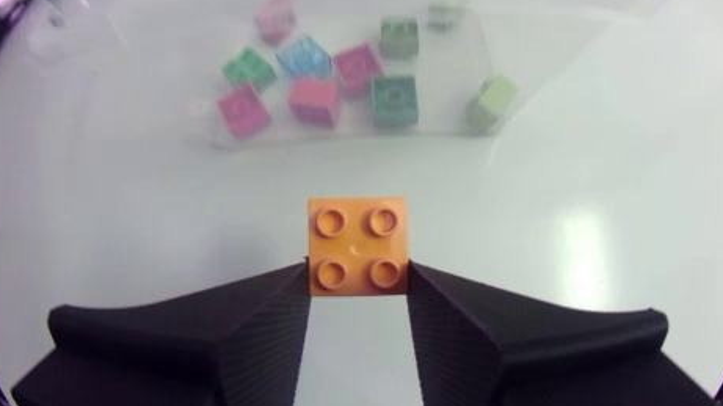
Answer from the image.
ok so the orange duplo brick located at column 356, row 246 and the spot at column 579, row 256, which one is further away from the camera in this shot
The spot at column 579, row 256
How far off is the spot at column 119, row 177 from whoever took this picture? A rough figure will do.
27 centimeters
Depth comparison between the spot at column 562, row 240 and the spot at column 192, row 163: which is farther?
The spot at column 192, row 163
